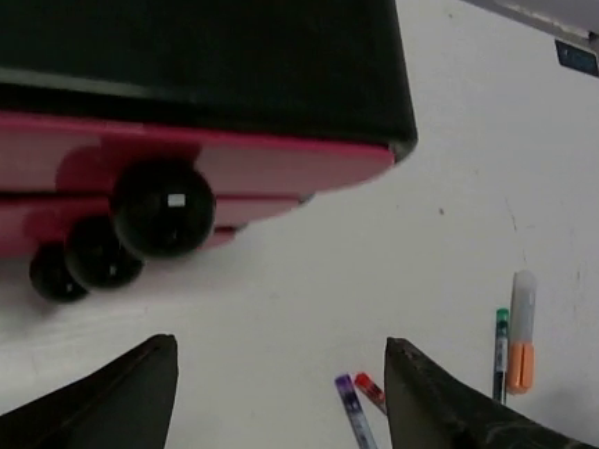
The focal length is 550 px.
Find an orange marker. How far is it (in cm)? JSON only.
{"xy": [522, 358], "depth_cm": 49.7}
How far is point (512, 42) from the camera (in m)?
0.59
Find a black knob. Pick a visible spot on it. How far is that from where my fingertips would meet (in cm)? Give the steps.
Where the fingertips would meet: pixel (277, 349), depth: about 14.9 cm
Black knob: pixel (161, 200), depth: about 15.1 cm
Ahead = object depth - fingertip depth = 15.1 - 14.9 = 0.2 cm
Right of the fingertips: about -3.2 cm
Down from the fingertips: about -4.1 cm
Straight-line distance = sqrt(ahead^2 + right^2 + down^2) = sqrt(0.2^2 + (-3.2)^2 + (-4.1)^2) = 5.2 cm
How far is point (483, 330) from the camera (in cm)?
48.8
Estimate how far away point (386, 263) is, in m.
0.43
